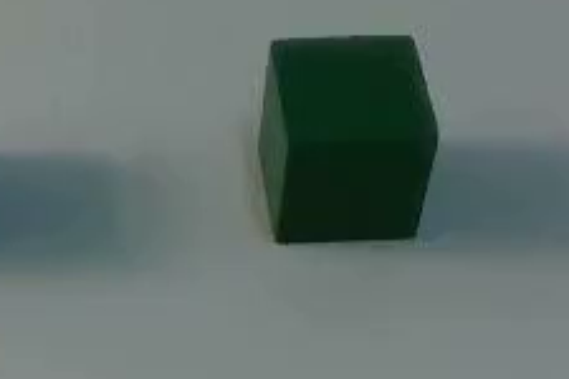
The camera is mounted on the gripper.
Tell me how wide the green cube is.
1) 2.9cm
2) 6.1cm
3) 4.2cm
4) 8.9cm
Answer: 2)
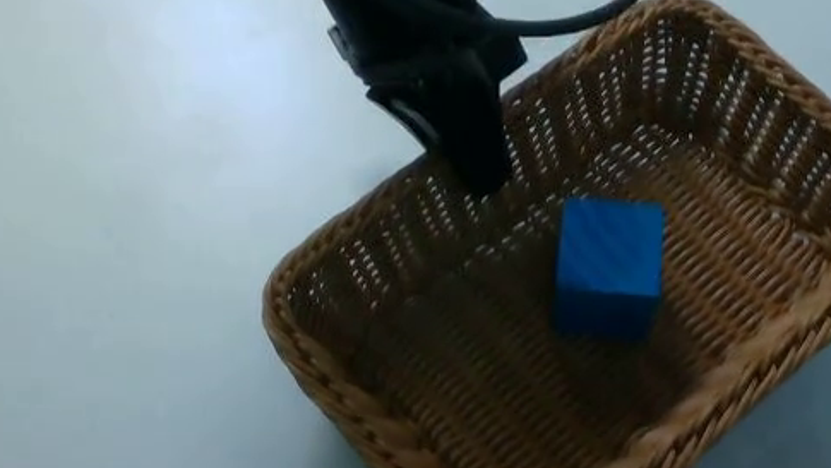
Tell me how wide the blue cube is.
1) 5.0cm
2) 2.5cm
Answer: 1)
